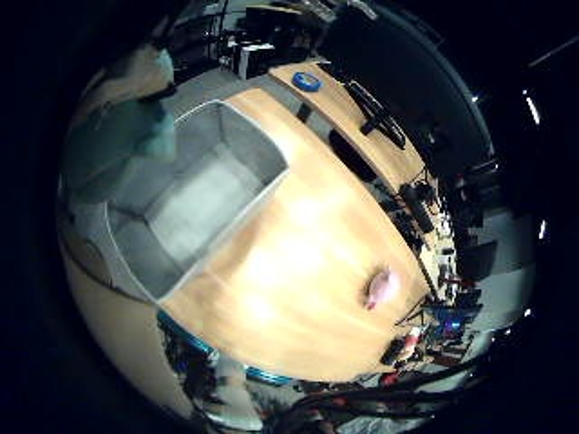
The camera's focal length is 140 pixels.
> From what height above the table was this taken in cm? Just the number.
36.7
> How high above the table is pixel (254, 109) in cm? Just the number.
0.0
